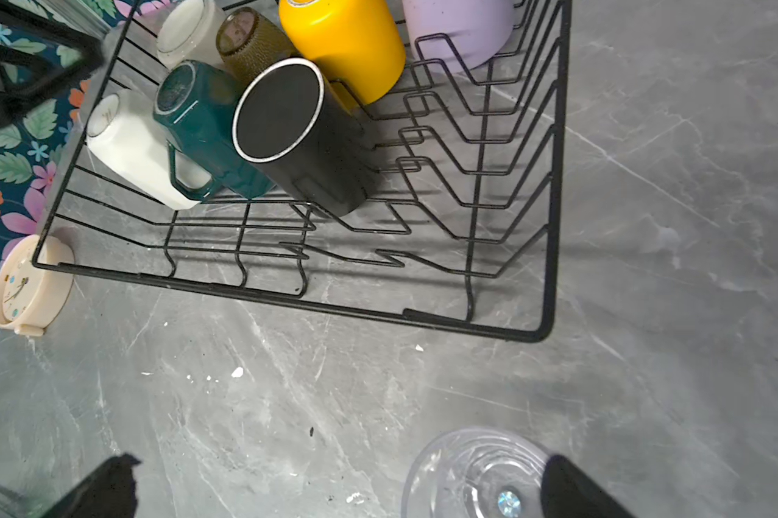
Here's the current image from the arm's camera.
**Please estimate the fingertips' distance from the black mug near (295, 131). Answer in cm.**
21.8 centimeters

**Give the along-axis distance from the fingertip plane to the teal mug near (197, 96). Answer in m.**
0.275 meters

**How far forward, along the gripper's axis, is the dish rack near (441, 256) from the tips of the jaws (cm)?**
22.7 centimeters

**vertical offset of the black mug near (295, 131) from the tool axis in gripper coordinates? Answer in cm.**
up 2.6 centimeters

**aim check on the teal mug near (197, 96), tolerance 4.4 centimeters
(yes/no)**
no

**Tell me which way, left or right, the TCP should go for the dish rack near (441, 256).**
right

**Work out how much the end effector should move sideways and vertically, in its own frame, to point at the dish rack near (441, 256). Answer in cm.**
right 9.1 centimeters and down 7.0 centimeters

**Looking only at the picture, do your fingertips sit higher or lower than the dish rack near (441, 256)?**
lower

